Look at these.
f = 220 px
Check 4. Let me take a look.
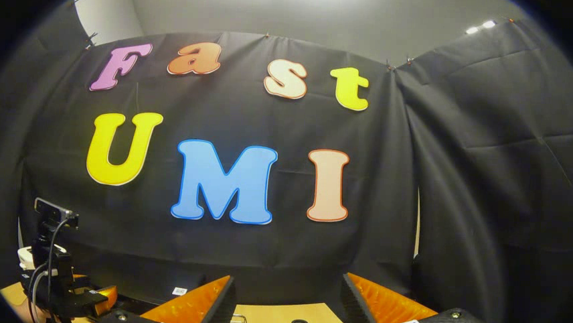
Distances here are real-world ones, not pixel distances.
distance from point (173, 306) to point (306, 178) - 0.691 meters
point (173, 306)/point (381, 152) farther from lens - point (381, 152)
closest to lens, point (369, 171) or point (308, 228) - point (308, 228)
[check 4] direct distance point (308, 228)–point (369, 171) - 0.355 meters
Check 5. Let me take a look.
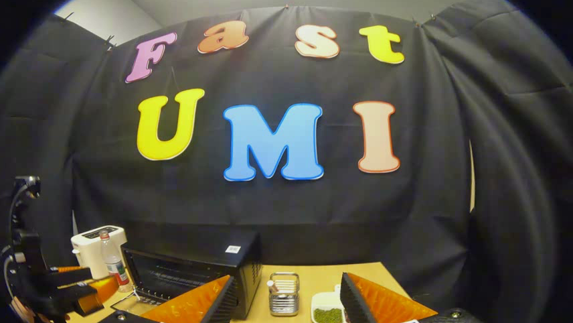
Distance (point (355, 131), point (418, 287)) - 0.736 meters
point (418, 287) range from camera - 0.593 meters
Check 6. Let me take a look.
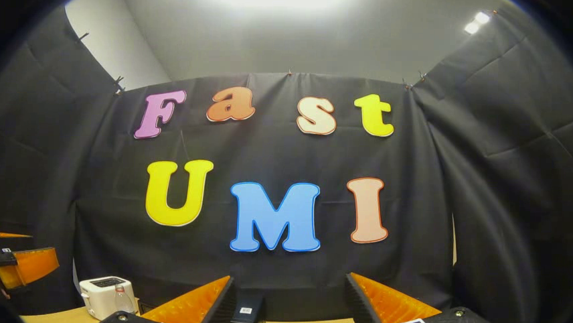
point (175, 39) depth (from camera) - 1.786 meters
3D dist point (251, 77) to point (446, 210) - 1.237 meters
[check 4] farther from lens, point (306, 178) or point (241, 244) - point (306, 178)
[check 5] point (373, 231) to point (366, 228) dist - 0.033 meters
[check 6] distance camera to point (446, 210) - 0.715 meters
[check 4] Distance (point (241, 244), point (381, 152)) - 0.686 meters
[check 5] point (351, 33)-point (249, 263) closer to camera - point (249, 263)
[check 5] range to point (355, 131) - 0.723 meters
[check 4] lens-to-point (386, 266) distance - 0.684 meters
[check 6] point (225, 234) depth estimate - 0.737 meters
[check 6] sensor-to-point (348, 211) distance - 0.788 meters
